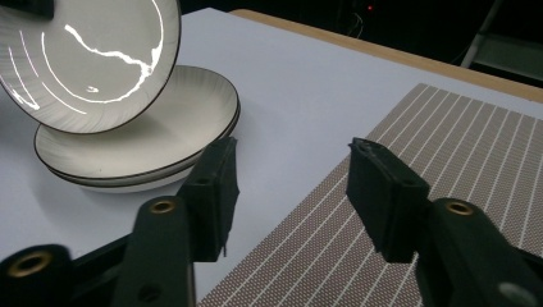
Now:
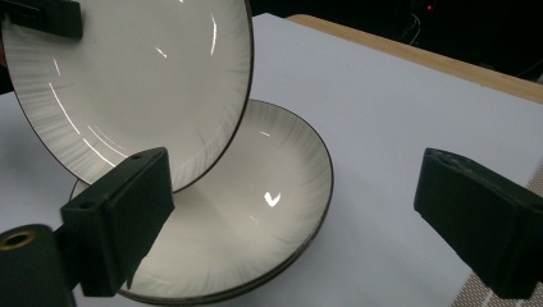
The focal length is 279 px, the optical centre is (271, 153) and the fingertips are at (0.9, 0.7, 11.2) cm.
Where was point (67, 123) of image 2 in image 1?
[38, 82]
